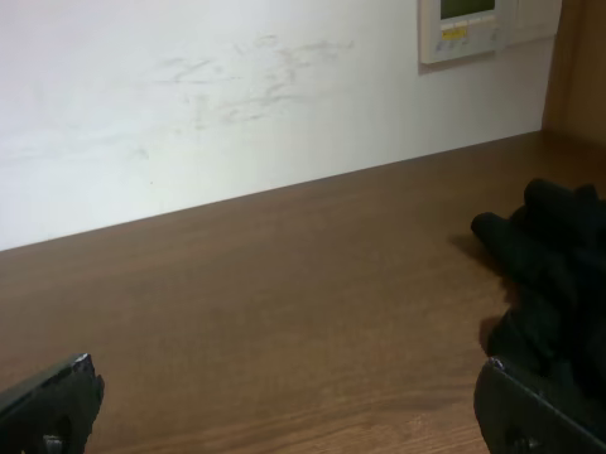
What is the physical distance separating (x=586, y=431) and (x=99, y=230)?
63.2 cm

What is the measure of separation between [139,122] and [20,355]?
0.316 metres

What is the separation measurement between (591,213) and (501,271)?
3.42 inches

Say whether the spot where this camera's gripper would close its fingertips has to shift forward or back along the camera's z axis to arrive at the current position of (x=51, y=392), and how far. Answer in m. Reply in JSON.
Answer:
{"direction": "back", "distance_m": 0.020}

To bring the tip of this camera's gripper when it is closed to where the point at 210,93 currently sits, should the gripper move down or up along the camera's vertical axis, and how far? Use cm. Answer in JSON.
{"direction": "up", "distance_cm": 21.5}

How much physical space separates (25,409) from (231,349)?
28.7cm

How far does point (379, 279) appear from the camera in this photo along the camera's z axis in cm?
40.2

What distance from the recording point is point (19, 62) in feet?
1.584

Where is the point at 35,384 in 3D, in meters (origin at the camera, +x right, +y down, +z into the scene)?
(-0.049, 0.029, 0.072)

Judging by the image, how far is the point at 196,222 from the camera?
57.0cm

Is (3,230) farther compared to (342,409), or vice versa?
(3,230)

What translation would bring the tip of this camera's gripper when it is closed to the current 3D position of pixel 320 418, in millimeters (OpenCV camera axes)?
(15, 96, 184)

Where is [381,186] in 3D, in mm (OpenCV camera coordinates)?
(111, -58, 584)

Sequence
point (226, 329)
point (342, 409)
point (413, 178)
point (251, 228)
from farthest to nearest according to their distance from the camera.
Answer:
point (413, 178) > point (251, 228) > point (226, 329) > point (342, 409)

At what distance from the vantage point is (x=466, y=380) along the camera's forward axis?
289mm

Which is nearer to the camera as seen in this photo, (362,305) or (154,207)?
(362,305)

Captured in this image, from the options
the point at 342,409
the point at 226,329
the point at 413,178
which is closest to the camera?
the point at 342,409

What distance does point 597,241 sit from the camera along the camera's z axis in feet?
1.143

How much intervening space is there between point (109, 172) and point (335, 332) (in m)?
0.408

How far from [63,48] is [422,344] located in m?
0.523

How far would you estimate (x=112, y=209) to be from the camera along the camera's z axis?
593mm

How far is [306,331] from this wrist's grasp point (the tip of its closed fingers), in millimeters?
264

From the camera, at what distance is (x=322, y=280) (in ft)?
1.354

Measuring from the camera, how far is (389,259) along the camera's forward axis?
1.411 ft

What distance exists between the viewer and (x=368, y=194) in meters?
0.566

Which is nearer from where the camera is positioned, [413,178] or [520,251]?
[520,251]

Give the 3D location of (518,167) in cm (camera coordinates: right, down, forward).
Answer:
(29.9, -8.3, 57.8)
